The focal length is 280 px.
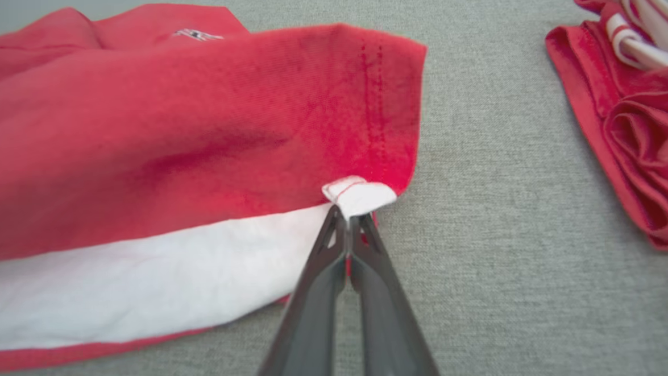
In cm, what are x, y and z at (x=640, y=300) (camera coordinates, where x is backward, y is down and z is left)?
(-9.7, 4.1, -11.3)

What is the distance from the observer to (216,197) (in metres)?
0.102

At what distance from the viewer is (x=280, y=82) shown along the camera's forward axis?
9.2 cm

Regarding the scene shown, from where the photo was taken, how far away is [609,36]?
0.458 feet

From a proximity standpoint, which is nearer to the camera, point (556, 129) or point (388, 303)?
point (388, 303)

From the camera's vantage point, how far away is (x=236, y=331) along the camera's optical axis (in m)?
0.106

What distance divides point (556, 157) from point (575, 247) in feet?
0.139

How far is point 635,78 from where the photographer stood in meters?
0.131

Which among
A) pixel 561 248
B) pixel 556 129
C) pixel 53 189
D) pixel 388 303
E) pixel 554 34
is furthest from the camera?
pixel 554 34

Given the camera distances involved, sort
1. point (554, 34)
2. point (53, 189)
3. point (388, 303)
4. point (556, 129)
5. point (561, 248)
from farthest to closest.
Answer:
point (554, 34), point (556, 129), point (561, 248), point (53, 189), point (388, 303)

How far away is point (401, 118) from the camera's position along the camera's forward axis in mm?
93

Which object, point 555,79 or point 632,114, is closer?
point 632,114

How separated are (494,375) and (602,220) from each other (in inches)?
3.05

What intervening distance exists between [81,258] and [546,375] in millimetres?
169

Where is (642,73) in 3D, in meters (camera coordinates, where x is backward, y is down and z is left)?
(-0.128, -0.056, -0.150)

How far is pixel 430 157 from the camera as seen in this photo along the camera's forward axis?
133 mm

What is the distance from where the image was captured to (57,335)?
96 millimetres

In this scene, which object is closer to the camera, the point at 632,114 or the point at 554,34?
the point at 632,114

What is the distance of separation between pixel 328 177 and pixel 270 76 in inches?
1.52

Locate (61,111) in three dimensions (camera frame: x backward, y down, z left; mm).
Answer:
(-84, -24, 85)

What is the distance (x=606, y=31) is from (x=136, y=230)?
24.4 centimetres

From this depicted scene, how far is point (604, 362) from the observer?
3.55 inches

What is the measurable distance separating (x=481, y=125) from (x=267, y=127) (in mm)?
106
